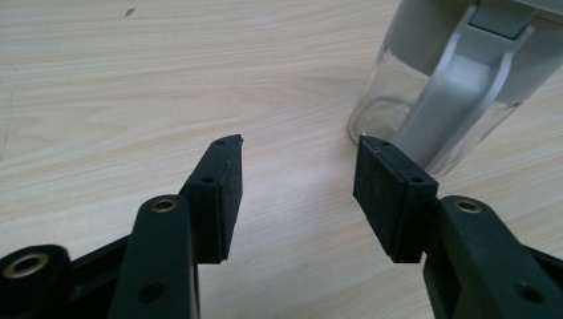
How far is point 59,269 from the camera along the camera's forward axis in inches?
2.22

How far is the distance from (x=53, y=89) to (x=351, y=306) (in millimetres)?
230

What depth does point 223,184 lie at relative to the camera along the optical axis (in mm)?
81

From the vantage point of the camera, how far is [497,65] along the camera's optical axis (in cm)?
10.5

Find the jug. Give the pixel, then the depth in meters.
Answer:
(458, 80), 0.106 meters

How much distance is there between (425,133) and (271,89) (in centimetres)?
12.8

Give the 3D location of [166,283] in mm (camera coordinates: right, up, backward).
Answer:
(-20, -22, -51)

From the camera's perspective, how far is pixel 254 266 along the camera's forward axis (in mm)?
141

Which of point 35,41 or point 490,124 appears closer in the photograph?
point 490,124

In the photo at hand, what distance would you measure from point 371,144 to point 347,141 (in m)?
0.094

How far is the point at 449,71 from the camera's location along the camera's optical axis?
107 millimetres

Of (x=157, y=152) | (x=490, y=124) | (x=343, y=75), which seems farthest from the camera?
(x=343, y=75)

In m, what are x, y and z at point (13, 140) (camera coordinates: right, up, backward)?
(-0.157, 0.011, -0.168)

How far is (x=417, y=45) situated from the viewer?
0.430 ft

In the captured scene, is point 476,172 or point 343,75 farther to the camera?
point 343,75

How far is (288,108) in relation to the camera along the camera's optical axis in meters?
0.209

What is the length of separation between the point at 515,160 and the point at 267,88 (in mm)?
188

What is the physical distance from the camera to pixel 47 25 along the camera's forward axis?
236 millimetres
